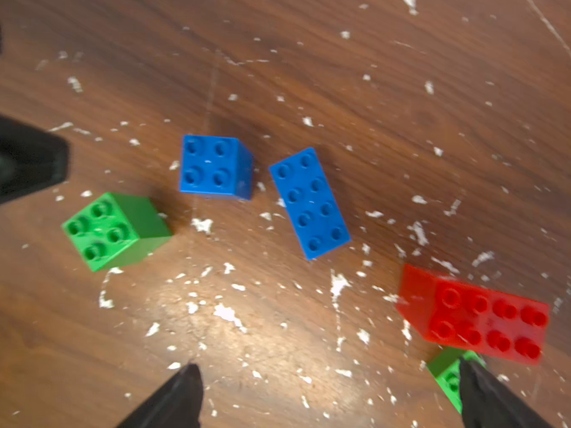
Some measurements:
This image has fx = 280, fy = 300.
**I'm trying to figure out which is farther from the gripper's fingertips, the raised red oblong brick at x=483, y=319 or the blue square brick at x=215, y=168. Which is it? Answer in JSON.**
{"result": "blue square brick"}

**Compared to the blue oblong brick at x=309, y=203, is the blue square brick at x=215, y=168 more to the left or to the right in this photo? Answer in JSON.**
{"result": "left"}

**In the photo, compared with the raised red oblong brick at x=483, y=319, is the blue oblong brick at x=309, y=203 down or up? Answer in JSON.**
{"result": "up"}

